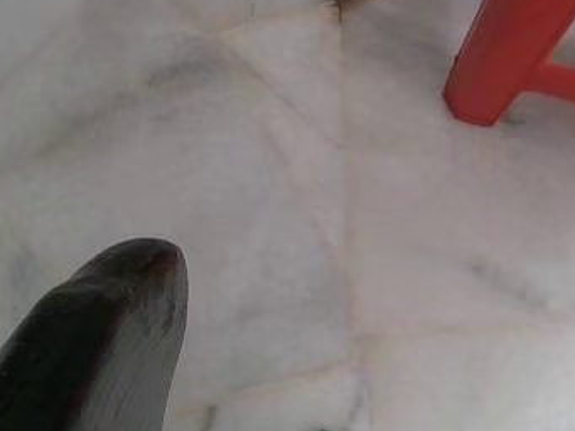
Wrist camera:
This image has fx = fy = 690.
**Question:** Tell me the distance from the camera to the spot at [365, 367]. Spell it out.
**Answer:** Sixty-six centimetres

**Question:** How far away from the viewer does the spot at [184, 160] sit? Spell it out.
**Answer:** Seventy-three centimetres

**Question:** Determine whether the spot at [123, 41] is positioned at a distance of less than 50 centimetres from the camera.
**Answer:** No

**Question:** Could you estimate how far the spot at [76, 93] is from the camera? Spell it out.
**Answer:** Seventy-seven centimetres

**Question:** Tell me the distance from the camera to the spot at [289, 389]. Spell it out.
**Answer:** Sixty-six centimetres

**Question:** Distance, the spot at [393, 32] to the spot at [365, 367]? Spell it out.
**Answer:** Thirty-five centimetres

